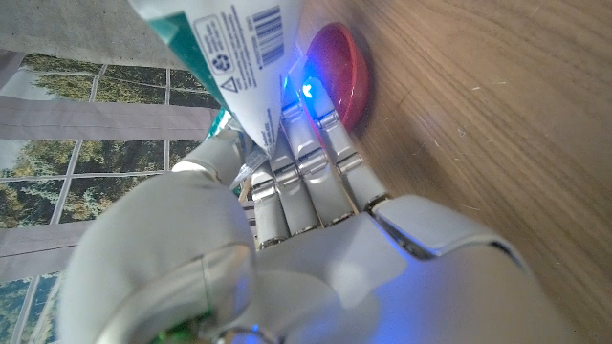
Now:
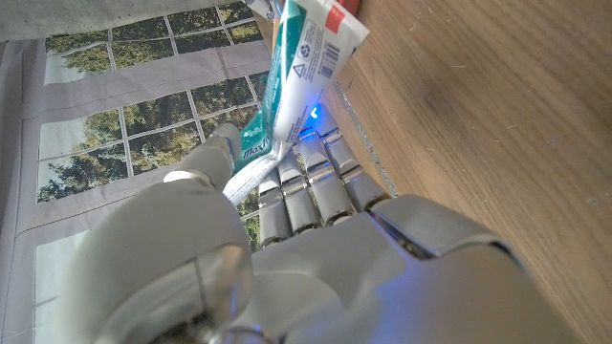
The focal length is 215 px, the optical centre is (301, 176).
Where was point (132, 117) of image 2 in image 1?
[90, 153]
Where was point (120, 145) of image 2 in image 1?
[59, 182]
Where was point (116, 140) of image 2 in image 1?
[55, 175]
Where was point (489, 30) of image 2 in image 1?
[503, 184]
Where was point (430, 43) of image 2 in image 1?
[435, 174]
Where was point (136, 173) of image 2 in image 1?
[63, 221]
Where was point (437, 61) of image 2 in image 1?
[441, 194]
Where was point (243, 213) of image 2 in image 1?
hidden
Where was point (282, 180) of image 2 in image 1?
moved
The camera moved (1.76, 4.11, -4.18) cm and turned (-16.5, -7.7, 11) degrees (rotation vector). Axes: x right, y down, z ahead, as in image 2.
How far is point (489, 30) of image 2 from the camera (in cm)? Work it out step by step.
Same point in image 1: (503, 184)
Lens distortion: small, but non-square pixels can throw off triangulation
Depth ~ 18.0 cm
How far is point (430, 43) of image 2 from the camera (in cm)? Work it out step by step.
Same point in image 1: (435, 174)
Lens distortion: small, but non-square pixels can throw off triangulation
Depth ~ 22.8 cm
